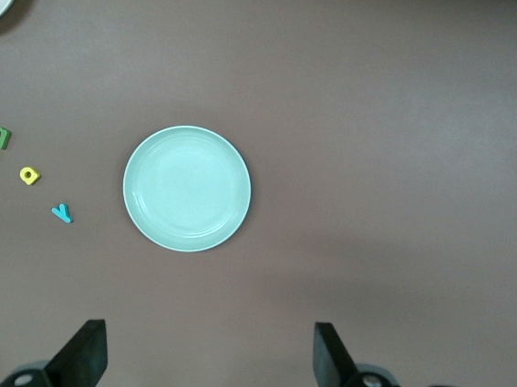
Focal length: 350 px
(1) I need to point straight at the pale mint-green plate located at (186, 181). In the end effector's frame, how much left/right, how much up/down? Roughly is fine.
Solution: left: 0.07 m, up: 0.04 m
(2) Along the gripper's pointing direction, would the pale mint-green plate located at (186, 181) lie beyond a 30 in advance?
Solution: no
